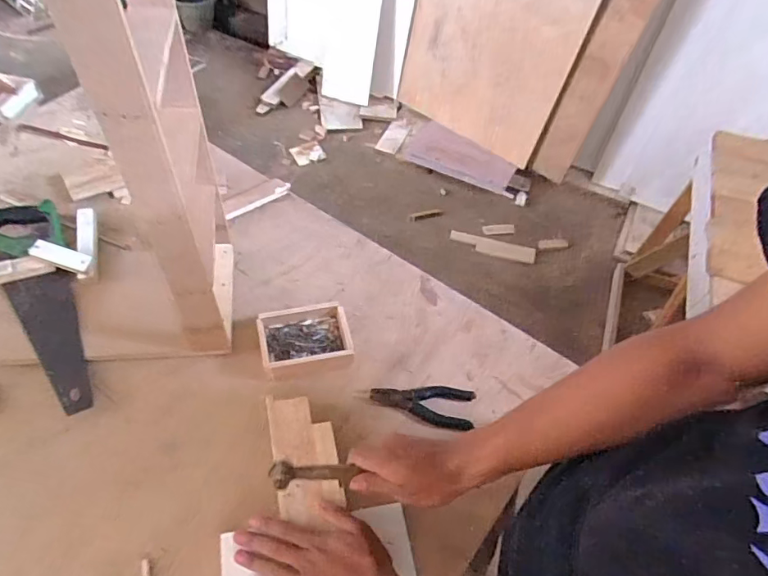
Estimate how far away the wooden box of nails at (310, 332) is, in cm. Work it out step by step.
Endpoints: (259, 344), (349, 329)
True span: about 13.7 cm
Span in the image = sqrt((349 - 259)^2 + (344 - 329)^2) = 91 px
Focal length: about 470 px
Distance = focal length * true span / span in the image = 470 * 13.7 / 91 = 70.8 cm
